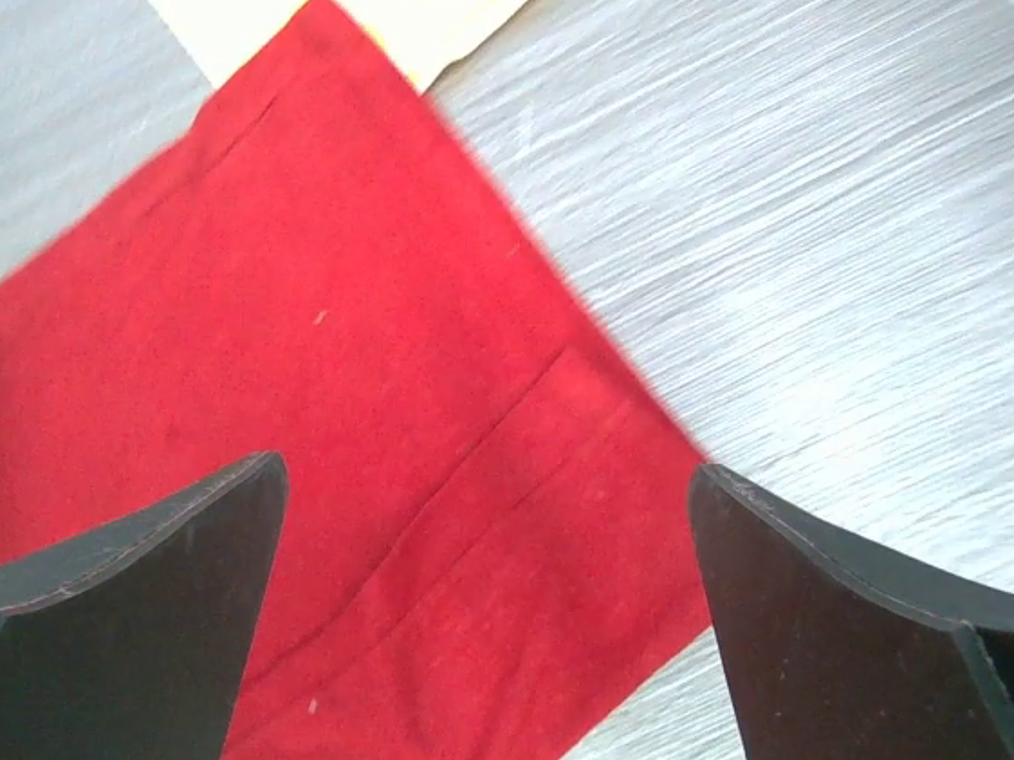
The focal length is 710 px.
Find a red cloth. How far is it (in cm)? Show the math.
Location: (309, 286)
Endpoints: (77, 226), (557, 757)
Span in the image = sqrt((557 - 77)**2 + (757 - 226)**2) = 716 px
True span ~ 37.4 cm
Distance = focal length * true span / span in the image = 710 * 37.4 / 716 = 37.1 cm
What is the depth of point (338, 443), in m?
0.346
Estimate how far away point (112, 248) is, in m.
0.385
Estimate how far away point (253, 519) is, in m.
0.134
